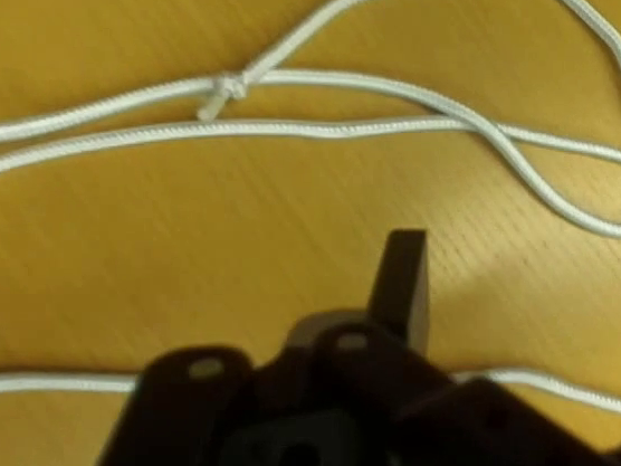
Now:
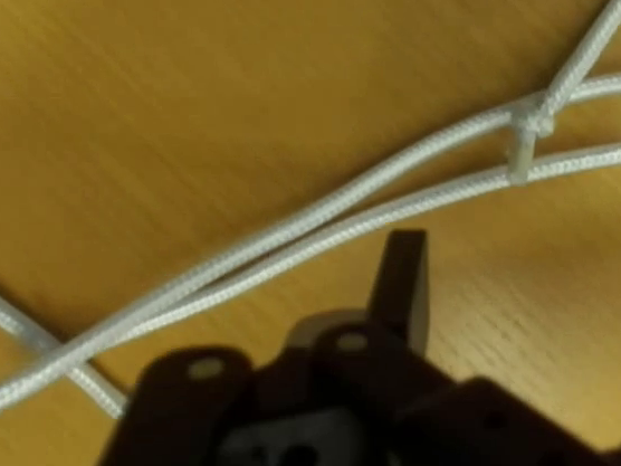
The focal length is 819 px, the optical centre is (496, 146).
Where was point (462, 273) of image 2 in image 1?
[151, 203]
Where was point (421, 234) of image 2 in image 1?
on the gripper
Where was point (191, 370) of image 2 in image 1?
on the gripper
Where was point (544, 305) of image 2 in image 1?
[211, 240]
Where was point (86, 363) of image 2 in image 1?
out of view
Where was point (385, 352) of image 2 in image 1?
on the gripper
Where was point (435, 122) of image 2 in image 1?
[152, 79]
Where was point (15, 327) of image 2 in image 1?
out of view
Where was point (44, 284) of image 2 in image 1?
out of view
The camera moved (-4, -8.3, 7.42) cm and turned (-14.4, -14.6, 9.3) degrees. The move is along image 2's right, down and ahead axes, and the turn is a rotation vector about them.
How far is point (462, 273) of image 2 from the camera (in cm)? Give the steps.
In image 1: (151, 203)
Lens distortion: small
With the camera's turn undone = (151, 203) rotated by (14.4, 14.6, -9.3) degrees = (372, 34)
Shift in y = 34 − 273 = -239 px
Pixels from centre = 34 − 146 = -112 px
Depth = (focal length × move down − pixels from centre × move ahead) ÷ shift = (819 × (-8.3) − (-112) × 7.42) ÷ (-239) = (-6797.7 − (-831.04)) ÷ (-239) = -5966.66 ÷ (-239) = 25.0 cm
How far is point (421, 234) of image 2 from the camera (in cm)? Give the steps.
In image 1: it moves with the camera, so can't triangulate
Depth ≈ 14.9 cm
